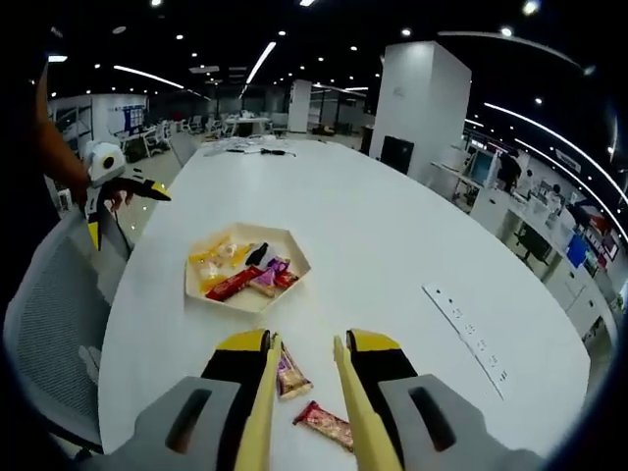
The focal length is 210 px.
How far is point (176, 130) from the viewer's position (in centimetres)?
480.4

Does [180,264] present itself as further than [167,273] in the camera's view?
Yes

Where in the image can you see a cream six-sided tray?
[297, 272]

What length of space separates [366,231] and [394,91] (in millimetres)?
3015

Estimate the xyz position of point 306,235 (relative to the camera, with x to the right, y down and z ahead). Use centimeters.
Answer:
(-0.8, -1.3, 46.5)

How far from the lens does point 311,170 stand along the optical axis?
897mm

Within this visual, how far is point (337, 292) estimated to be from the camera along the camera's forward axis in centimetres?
33.5

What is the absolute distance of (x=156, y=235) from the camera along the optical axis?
0.395 meters

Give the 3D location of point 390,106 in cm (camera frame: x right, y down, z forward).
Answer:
(119.8, -201.6, 246.8)

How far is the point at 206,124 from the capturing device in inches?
203.42

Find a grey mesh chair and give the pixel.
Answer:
[49,324]

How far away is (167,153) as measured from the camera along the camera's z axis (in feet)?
14.266

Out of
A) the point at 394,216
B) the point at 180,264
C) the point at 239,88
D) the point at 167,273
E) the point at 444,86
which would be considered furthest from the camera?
the point at 239,88

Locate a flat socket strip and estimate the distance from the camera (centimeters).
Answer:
[467,330], 27.0 centimeters

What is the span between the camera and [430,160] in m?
2.339

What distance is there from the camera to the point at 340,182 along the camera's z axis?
2.620 feet

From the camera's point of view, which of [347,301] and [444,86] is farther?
[444,86]

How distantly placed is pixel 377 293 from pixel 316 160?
0.909 meters

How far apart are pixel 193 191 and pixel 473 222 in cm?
110.1

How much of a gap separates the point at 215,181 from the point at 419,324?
760 millimetres
